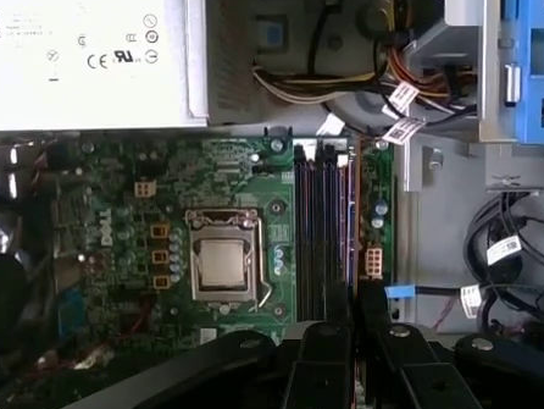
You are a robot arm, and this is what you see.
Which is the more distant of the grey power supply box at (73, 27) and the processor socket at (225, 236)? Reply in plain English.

Measured from the camera, the farther of the grey power supply box at (73, 27) and the processor socket at (225, 236) is the processor socket.

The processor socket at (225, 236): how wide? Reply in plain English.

The processor socket at (225, 236) measures 0.050 m across.

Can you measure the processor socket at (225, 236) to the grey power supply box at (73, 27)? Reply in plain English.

The actual distance between the processor socket at (225, 236) and the grey power supply box at (73, 27) is close to 0.184 m.

